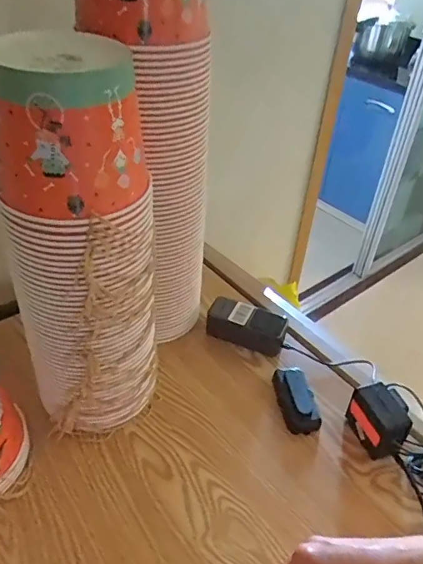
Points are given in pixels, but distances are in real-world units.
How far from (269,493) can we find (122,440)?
20.7cm

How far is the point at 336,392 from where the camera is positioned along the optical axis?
754mm

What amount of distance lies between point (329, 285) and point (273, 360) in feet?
4.650

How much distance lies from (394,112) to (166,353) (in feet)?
6.359

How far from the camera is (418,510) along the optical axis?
61.0cm

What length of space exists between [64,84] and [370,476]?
593 millimetres

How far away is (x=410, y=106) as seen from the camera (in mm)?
2385

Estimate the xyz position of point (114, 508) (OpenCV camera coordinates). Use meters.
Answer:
(-0.117, 0.274, 0.597)

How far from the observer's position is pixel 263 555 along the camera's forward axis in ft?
1.855

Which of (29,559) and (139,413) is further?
(139,413)

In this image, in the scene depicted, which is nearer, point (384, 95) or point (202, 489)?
point (202, 489)

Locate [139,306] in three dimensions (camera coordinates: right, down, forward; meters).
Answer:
(-0.085, 0.029, 0.581)

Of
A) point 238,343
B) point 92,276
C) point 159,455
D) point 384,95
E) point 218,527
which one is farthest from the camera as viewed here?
point 384,95

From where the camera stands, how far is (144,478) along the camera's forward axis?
62.7cm

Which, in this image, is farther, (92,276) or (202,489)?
(202,489)

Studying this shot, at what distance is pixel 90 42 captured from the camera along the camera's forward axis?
18.78 inches

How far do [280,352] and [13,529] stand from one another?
0.436m

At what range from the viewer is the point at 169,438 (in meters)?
0.675

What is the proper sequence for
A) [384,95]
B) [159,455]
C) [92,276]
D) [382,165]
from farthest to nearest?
1. [382,165]
2. [384,95]
3. [159,455]
4. [92,276]

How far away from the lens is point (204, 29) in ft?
1.825

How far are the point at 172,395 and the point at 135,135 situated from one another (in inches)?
16.04

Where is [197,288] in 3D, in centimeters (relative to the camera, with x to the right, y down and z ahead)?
(-2.4, 1.2, 82.0)

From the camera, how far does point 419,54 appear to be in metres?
2.274
